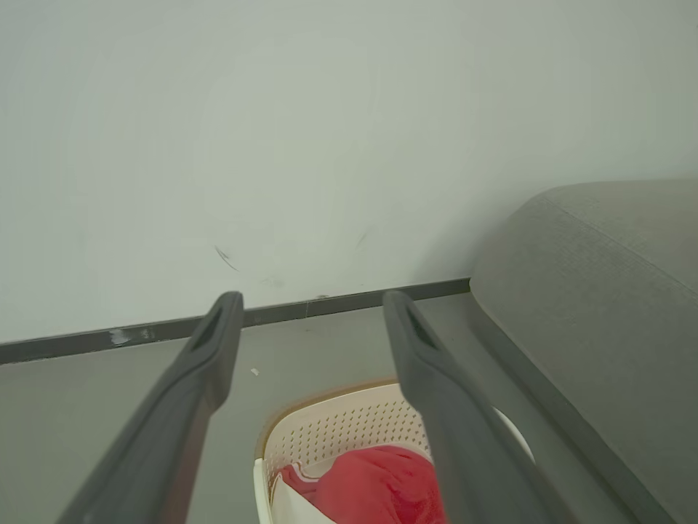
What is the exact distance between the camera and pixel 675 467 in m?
0.416

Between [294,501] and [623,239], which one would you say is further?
[623,239]

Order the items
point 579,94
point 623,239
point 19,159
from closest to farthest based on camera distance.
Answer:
point 19,159, point 623,239, point 579,94

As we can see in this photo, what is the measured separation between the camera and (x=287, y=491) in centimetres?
38.8

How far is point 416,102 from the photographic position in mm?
529

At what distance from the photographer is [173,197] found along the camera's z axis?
483 millimetres

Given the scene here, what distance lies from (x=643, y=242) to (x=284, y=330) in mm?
566

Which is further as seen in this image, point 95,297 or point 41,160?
point 95,297

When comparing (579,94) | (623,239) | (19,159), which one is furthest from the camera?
(579,94)

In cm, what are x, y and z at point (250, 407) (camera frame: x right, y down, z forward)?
(-15.4, 22.7, 54.6)

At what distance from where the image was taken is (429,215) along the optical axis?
2.257 ft

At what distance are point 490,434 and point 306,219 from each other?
1.777 ft

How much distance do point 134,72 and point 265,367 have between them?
0.474m

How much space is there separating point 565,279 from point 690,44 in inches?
20.80

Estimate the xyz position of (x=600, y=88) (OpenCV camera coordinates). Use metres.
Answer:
(0.440, -0.304, 0.630)

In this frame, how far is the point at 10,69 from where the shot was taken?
32.7 centimetres

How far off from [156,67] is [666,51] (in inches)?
32.62

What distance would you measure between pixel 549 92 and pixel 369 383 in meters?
0.554

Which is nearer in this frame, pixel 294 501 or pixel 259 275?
pixel 294 501

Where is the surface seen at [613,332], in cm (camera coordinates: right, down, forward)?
(33.6, 9.0, 47.1)

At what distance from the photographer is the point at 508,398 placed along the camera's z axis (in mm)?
654

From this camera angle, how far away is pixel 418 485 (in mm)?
474

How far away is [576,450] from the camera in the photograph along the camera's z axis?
58.9 centimetres
